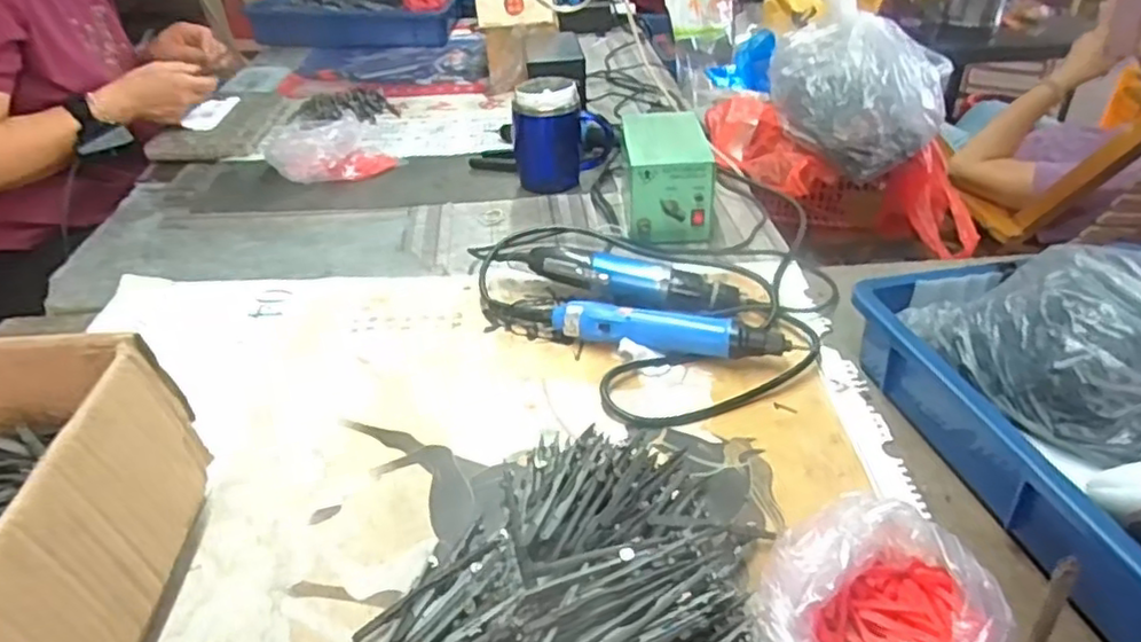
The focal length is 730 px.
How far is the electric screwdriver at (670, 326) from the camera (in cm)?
66.0
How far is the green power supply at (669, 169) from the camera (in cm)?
85.1
